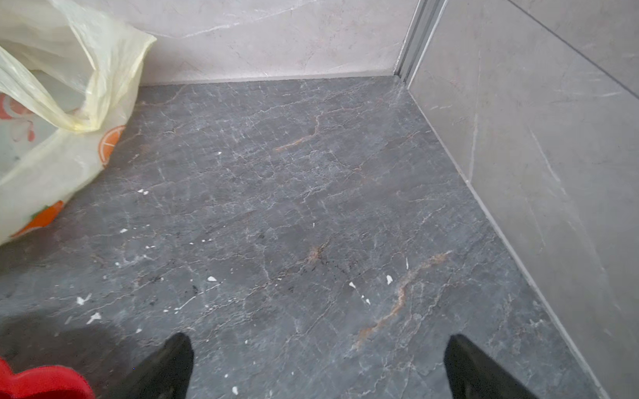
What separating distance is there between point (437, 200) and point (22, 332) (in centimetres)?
50.0

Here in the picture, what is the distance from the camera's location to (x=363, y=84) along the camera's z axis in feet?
1.709

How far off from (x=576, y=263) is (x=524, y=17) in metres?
0.322

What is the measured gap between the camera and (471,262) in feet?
1.138

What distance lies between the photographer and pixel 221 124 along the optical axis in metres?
0.418

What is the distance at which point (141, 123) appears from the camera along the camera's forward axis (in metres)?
0.400

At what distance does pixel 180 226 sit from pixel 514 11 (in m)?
0.535

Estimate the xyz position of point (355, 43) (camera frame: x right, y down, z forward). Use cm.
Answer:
(7.0, -28.9, 51.0)

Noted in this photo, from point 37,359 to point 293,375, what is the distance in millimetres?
236

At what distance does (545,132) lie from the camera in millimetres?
356

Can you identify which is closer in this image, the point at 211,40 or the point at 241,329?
the point at 241,329

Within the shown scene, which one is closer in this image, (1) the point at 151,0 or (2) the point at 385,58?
(1) the point at 151,0

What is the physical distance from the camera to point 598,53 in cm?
29.5

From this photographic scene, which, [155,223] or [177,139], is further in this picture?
[177,139]

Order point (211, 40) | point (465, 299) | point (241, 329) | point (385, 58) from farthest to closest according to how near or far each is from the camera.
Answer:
point (385, 58) > point (211, 40) > point (465, 299) > point (241, 329)

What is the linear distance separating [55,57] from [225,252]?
14.32 inches

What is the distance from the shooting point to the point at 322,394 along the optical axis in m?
0.253

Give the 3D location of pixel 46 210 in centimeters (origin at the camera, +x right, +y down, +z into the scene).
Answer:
(-29.2, 1.1, 27.9)

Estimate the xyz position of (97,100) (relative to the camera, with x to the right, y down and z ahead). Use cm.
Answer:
(-23.8, -10.0, 27.9)

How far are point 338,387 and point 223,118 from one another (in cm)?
38.5

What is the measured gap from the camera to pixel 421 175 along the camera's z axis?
41.6 centimetres

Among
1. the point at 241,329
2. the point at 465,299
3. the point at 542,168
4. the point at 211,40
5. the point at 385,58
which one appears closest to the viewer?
the point at 241,329

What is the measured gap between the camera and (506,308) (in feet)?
1.050
